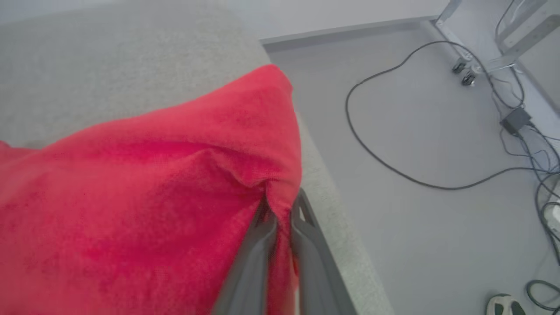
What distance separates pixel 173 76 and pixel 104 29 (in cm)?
12.1

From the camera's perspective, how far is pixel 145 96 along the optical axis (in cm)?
20.9

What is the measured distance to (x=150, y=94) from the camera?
210 mm

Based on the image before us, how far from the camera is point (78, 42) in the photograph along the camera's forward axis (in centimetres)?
23.2

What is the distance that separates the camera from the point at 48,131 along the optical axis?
176mm

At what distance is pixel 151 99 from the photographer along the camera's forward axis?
8.17 inches

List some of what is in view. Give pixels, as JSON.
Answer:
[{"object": "cable", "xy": [363, 144]}, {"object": "floor", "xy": [415, 241]}]

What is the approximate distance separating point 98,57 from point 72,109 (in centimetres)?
7.4

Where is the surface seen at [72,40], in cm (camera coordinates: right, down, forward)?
(-23.7, -13.2, 23.1)

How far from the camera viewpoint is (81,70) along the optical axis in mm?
212

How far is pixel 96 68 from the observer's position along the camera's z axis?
216 mm

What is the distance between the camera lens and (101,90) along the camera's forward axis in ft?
0.669

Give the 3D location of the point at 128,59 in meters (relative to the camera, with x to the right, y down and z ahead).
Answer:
(-0.166, -0.106, 0.230)
